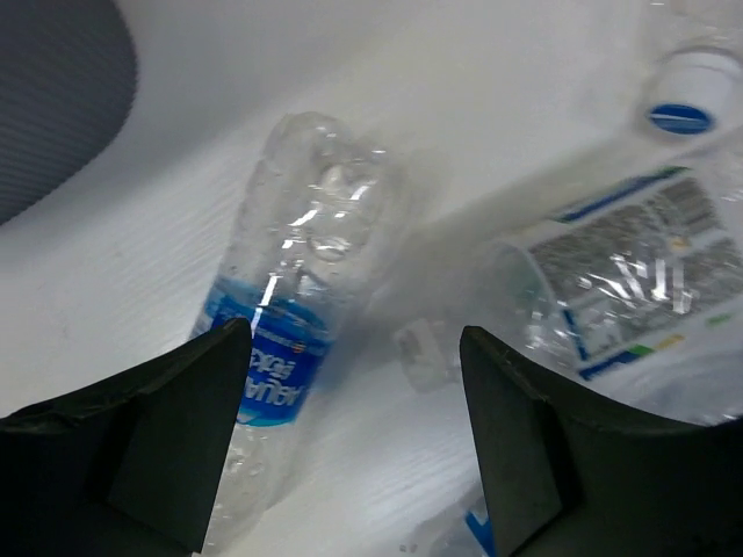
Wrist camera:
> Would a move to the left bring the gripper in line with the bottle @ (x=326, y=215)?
yep
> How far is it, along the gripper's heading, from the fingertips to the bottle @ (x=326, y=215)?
Approx. 9.1 cm.
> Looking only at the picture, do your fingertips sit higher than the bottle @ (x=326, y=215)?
Nope.
